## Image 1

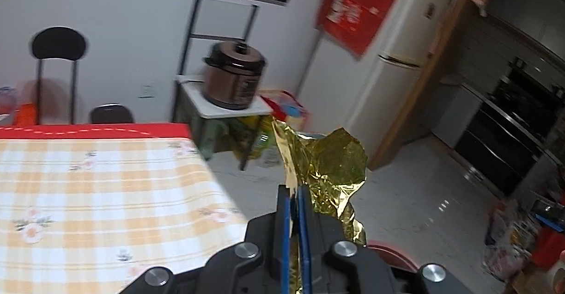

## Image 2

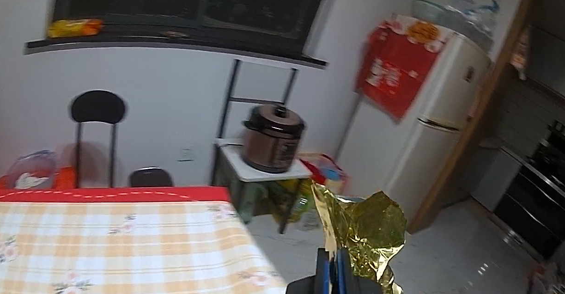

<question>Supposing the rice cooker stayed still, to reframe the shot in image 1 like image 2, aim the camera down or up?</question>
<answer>Up.</answer>
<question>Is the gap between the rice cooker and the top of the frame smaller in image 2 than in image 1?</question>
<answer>No.</answer>
